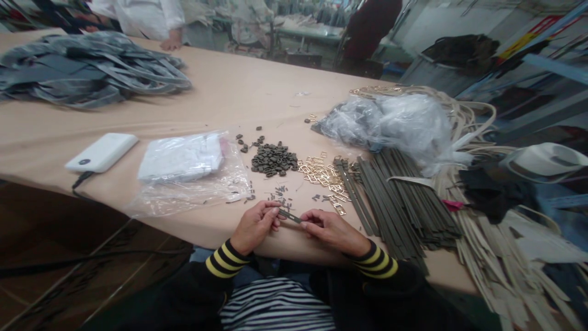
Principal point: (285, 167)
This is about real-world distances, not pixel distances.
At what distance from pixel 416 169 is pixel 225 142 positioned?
52.4cm

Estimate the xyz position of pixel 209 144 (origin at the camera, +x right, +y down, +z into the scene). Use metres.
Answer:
(-0.193, -0.078, 0.372)

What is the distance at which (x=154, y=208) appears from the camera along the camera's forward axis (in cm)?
28.7

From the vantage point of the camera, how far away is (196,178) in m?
0.348

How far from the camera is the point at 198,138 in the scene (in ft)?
1.255

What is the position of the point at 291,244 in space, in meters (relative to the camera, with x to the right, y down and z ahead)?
(0.012, 0.198, 0.282)

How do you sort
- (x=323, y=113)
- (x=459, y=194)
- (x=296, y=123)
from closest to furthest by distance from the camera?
(x=459, y=194) → (x=296, y=123) → (x=323, y=113)

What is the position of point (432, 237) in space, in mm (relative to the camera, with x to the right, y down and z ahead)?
(301, 191, 298)

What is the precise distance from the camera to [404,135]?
41.9 centimetres

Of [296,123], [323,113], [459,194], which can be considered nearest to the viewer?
[459,194]

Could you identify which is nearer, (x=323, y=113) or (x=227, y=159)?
(x=227, y=159)

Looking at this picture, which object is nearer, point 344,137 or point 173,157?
point 173,157

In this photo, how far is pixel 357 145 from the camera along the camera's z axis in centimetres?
47.5

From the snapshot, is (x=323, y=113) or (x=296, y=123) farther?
(x=323, y=113)

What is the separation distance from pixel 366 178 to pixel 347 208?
0.420 feet

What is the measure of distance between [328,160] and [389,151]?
7.62 inches

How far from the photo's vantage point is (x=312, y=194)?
35.5 cm

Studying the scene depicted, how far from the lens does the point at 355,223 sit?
1.058 feet

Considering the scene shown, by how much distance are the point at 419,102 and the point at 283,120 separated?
15.30 inches

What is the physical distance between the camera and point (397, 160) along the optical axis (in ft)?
1.381

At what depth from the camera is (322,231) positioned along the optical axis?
23.7 cm

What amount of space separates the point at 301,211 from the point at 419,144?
1.369ft

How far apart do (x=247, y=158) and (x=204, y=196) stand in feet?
0.537
